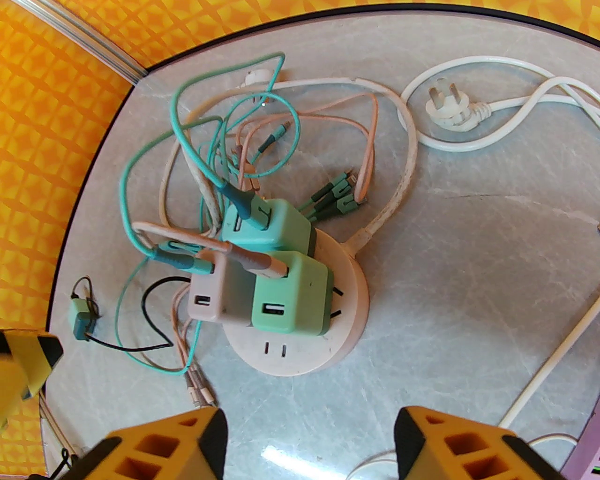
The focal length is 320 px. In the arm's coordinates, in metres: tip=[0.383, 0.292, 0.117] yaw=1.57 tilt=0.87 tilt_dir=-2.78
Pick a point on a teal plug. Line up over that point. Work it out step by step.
Teal plug: at (292, 303)
Spot straight below the gripper: (373, 383)
Error right in the picture ≈ -0.023 m
Error up in the picture ≈ 0.044 m
Picture right, in the arm's axes = (cos(yaw), sin(yaw)) = (cos(1.57), sin(1.57)) = (0.001, 1.000)
Picture up, in the arm's axes = (-sin(yaw), cos(yaw)) = (-1.000, 0.001)
Move = error right × picture right + error up × picture up = -0.023 × (0.001, 1.000) + 0.044 × (-1.000, 0.001) = (-0.044, -0.023) m
Target = tip + move = (0.383, 0.292) + (-0.044, -0.023) = (0.339, 0.269) m
Length of the move = √((-0.044)² + (-0.023)²) = 0.050 m
Lined up before the move (within 0.02 m)? 0.050 ≥ 0.02, so no
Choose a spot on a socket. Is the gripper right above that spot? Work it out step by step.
Socket: at (275, 354)
Spot straight below the gripper: (373, 383)
Error right in the picture ≈ -0.056 m
Error up in the picture ≈ 0.021 m
Picture right, in the arm's axes = (cos(yaw), sin(yaw)) = (cos(1.57), sin(1.57)) = (0.001, 1.000)
Picture up, in the arm's axes = (-sin(yaw), cos(yaw)) = (-1.000, 0.001)
Move = error right × picture right + error up × picture up = -0.056 × (0.001, 1.000) + 0.021 × (-1.000, 0.001) = (-0.021, -0.056) m
Target = tip + move = (0.383, 0.292) + (-0.021, -0.056) = (0.362, 0.236) m
Length of the move = √((-0.021)² + (-0.056)²) = 0.060 m
Lined up (within 0.02 m)? 0.060 ≥ 0.02, so no
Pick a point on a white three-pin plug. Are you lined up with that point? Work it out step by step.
White three-pin plug: at (451, 108)
Spot straight below the gripper: (373, 383)
Error right in the picture ≈ 0.079 m
Error up in the picture ≈ 0.173 m
Picture right, in the arm's axes = (cos(yaw), sin(yaw)) = (cos(1.57), sin(1.57)) = (0.001, 1.000)
Picture up, in the arm's axes = (-sin(yaw), cos(yaw)) = (-1.000, 0.001)
Move = error right × picture right + error up × picture up = 0.079 × (0.001, 1.000) + 0.173 × (-1.000, 0.001) = (-0.173, 0.079) m
Target = tip + move = (0.383, 0.292) + (-0.173, 0.079) = (0.210, 0.371) m
Length of the move = √((-0.173)² + 0.079²) = 0.190 m
Lined up (within 0.02 m)? 0.190 ≥ 0.02, so no
